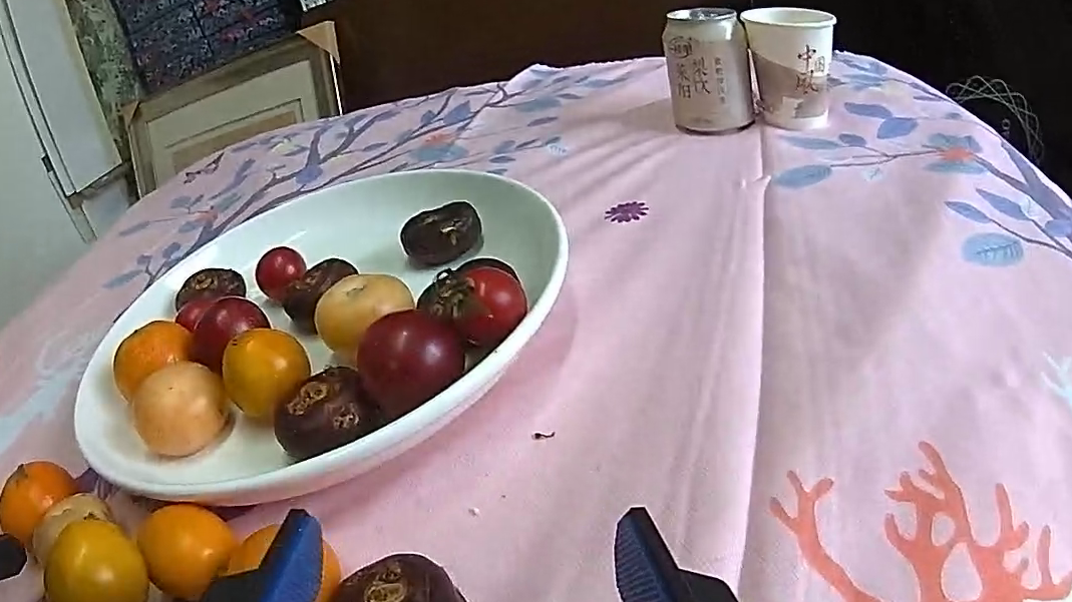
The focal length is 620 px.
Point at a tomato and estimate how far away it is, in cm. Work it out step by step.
Pixel: (408, 358)
Endpoints: (365, 387), (450, 325)
Span in the image = √((450 - 365)² + (387 - 325)²) = 105 px
True span ≈ 3.8 cm
Distance = focal length · true span / span in the image = 620 · 3.8 / 105 = 22.4 cm
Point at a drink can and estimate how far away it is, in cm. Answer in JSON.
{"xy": [704, 41], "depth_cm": 37.3}
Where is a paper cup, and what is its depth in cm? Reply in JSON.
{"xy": [793, 41], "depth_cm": 34.1}
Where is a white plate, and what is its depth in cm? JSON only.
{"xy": [358, 217], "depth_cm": 38.0}
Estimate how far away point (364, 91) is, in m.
1.253
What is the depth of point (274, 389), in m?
0.242
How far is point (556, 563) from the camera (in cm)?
17.8
